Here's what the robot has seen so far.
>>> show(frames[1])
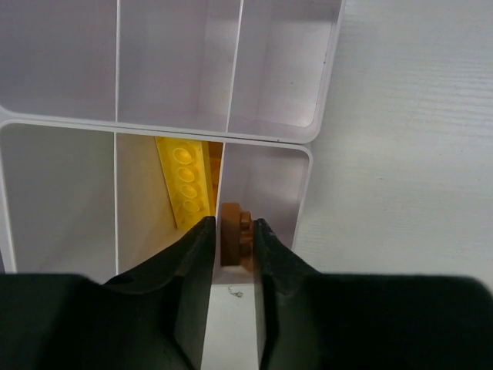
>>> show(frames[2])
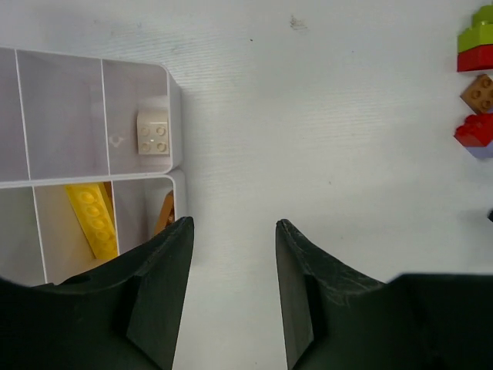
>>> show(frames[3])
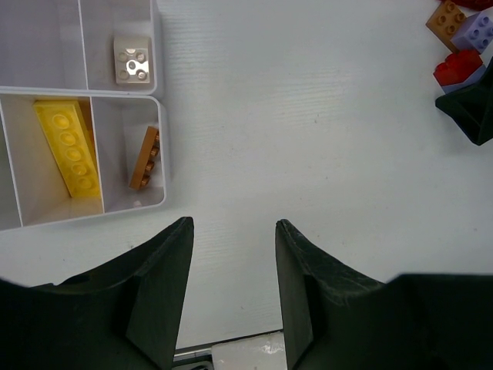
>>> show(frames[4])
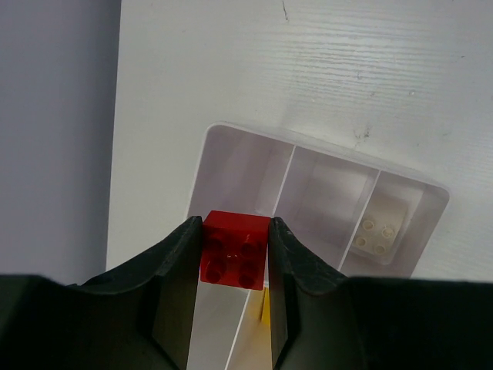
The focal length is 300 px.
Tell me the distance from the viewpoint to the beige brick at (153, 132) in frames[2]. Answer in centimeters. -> 30.7 centimetres, roughly.
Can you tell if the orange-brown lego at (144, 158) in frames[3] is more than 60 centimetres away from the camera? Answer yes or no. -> no
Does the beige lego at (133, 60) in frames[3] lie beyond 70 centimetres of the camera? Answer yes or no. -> no
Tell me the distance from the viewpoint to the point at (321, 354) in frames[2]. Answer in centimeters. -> It's roughly 6.8 centimetres from the lens.
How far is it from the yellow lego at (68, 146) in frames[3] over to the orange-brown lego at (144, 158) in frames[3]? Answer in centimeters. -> I get 6.5 centimetres.
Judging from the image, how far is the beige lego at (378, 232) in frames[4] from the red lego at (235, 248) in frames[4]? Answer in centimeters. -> Estimated: 16.3 centimetres.
